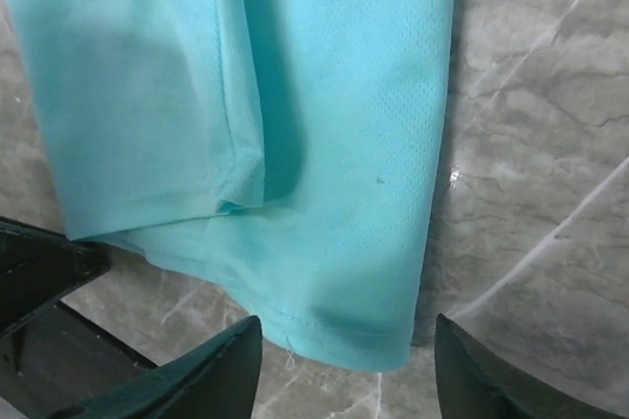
### Should you shift left or right to be lined up with the teal cloth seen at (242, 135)?
A) right
B) left
B

### how far in front of the tool tip is the teal cloth, along the approach
A) 5.4 cm
B) 8.9 cm
C) 3.3 cm
D) 14.5 cm
A

